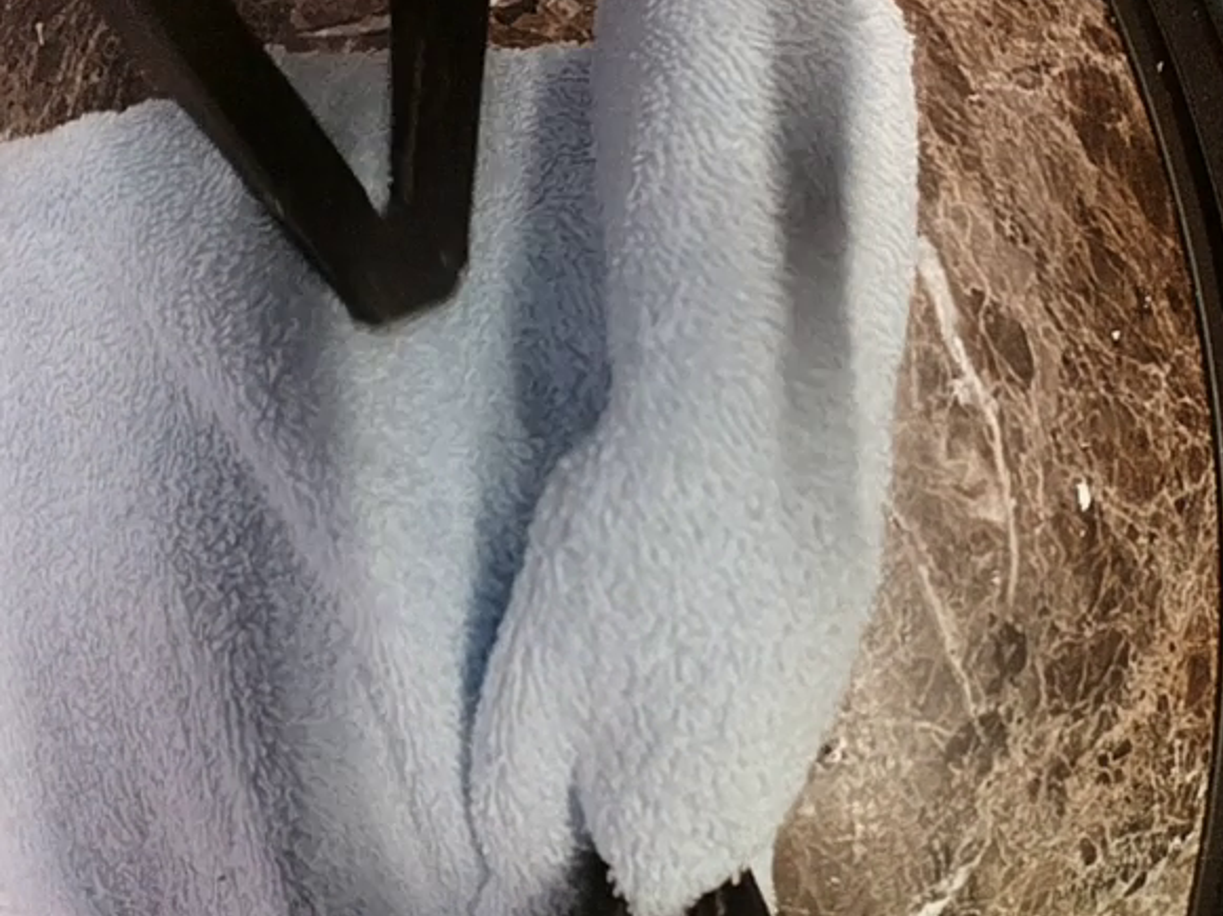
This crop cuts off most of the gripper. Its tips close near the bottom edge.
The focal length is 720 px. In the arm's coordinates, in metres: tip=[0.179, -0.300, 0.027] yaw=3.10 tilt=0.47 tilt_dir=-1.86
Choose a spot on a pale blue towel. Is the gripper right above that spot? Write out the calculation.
Pale blue towel: pixel (255, 613)
Going straight down, the gripper lands at: (673, 872)
Offset right in the picture ≈ -0.058 m
Offset up in the picture ≈ 0.038 m
Picture right, in the arm's axes = (cos(yaw), sin(yaw)) = (cos(3.10), sin(3.10)) = (-0.999, 0.042)
Picture up, in the arm's axes = (-sin(yaw), cos(yaw)) = (-0.042, -0.999)
Move = offset right · picture right + offset up · picture up = -0.058 · (-0.999, 0.042) + 0.038 · (-0.042, -0.999) = (0.056, -0.040) m
New position = tip + move = (0.179, -0.300) + (0.056, -0.040) = (0.235, -0.340) m
Distance to move = √(0.056² + (-0.040)²) = 0.069 m
Lined up (within 0.02 m)? 0.069 ≥ 0.02, so no
